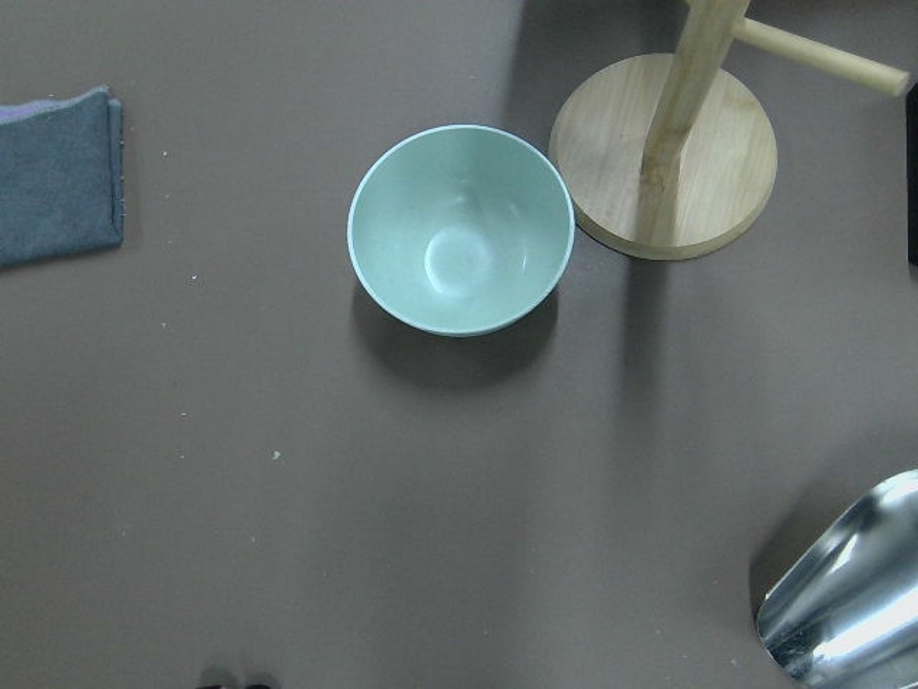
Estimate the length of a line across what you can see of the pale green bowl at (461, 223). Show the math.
Actual span ≈ 13.1 cm
Opposite edges: (383, 307), (538, 152)
Span in pixels = √((538 - 383)² + (307 - 152)²) = 219 px
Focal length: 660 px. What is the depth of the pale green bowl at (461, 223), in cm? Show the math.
Distance = focal length · actual span / span in pixels = 660 · 13.1 / 219 = 39.5 cm
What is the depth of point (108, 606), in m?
0.400
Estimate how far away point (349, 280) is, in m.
0.444
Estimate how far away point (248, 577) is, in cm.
39.9
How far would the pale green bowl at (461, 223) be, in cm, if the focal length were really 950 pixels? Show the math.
Distance = focal length · actual span / span in pixels = 950 · 13.1 / 219 = 56.8 cm
